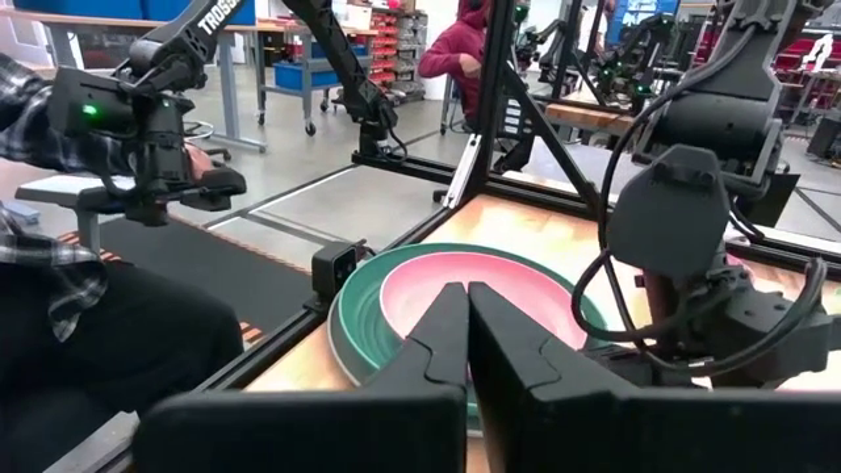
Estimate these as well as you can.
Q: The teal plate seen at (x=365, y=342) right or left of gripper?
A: left
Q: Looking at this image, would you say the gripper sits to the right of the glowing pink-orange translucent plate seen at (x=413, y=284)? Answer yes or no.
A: Yes
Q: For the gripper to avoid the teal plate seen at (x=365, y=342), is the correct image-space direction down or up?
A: up
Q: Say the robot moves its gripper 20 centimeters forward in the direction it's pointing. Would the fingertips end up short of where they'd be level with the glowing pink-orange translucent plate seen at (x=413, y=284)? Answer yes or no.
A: Yes
